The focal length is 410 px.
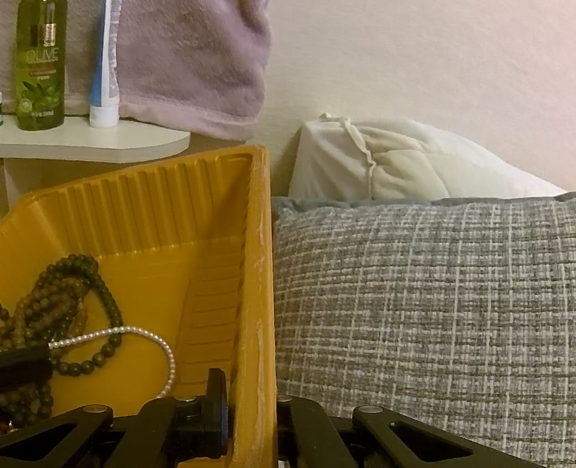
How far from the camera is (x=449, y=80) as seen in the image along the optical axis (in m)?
0.425

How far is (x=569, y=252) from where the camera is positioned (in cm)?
19.6

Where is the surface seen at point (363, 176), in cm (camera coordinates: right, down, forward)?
(6.6, -5.0, 35.4)

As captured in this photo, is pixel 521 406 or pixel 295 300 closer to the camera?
pixel 521 406

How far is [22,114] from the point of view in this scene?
0.302 metres

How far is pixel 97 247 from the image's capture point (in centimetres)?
30.7

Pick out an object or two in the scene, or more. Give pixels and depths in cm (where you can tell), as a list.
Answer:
- white pearl strand [83,339]
- grey woven pillow [478,312]: 20.4 cm
- cream shelf [10,145]: 28.3 cm
- orange plastic tray [142,197]: 29.8 cm
- white pillow [395,164]: 33.4 cm

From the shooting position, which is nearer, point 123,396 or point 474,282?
point 123,396

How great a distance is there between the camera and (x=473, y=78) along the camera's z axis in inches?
16.77

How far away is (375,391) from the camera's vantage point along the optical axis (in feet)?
0.690

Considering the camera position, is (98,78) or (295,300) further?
(98,78)

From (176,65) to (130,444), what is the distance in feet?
1.141

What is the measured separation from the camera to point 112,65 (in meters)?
0.312

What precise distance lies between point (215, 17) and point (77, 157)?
16.8 centimetres

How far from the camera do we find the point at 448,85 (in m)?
0.429

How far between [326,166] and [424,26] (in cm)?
20.0

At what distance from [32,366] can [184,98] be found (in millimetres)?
274

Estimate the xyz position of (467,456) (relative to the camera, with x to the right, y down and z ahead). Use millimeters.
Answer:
(34, 38, 62)
